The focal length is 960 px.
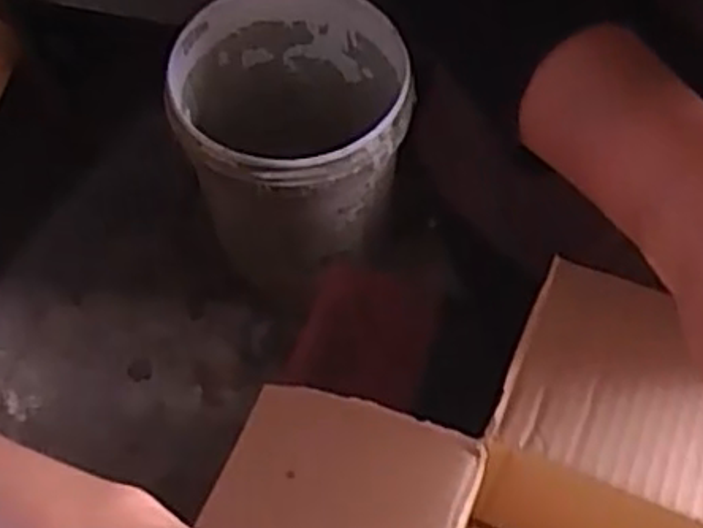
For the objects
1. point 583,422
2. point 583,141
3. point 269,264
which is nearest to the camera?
point 583,141

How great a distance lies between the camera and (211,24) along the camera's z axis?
123.9 centimetres

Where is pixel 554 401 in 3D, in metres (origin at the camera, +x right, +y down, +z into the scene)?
(0.101, 0.068, 0.477)

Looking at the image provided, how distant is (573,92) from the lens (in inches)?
13.27

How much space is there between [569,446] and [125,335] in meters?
1.053

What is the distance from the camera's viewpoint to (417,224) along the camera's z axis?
1.426m

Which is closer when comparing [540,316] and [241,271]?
[540,316]

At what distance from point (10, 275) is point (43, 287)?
53 millimetres

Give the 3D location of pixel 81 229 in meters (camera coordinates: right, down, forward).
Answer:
(-0.393, -0.051, 1.389)

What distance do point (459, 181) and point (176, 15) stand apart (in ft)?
2.832

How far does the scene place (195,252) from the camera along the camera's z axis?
1.378 m

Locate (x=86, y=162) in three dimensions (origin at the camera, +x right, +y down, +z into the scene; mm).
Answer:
(-378, -145, 1357)

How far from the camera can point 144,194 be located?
4.469 ft

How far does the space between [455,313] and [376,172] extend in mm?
511

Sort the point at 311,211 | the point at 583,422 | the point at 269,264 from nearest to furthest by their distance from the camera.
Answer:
the point at 583,422 → the point at 311,211 → the point at 269,264

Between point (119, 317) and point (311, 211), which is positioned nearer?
point (311, 211)

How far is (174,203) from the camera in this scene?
1.360 meters

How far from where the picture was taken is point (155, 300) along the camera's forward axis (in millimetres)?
1407

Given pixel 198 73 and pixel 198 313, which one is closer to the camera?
pixel 198 73

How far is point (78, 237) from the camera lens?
1391 mm

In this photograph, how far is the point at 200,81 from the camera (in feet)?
4.148

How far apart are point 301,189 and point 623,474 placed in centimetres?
71.1

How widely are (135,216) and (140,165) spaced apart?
76mm
